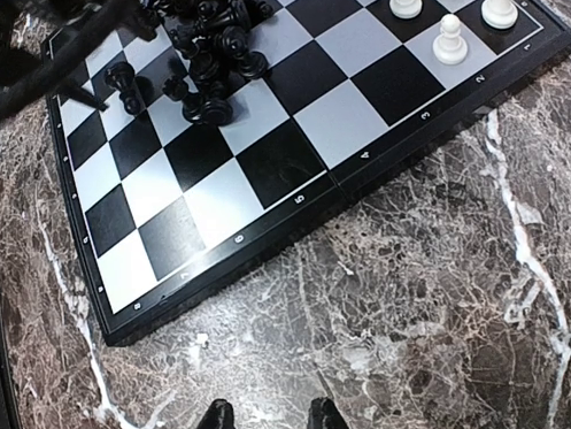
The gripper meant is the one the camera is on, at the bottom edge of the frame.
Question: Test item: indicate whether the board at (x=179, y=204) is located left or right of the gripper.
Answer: left

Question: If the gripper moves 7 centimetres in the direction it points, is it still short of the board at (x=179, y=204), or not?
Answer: Yes

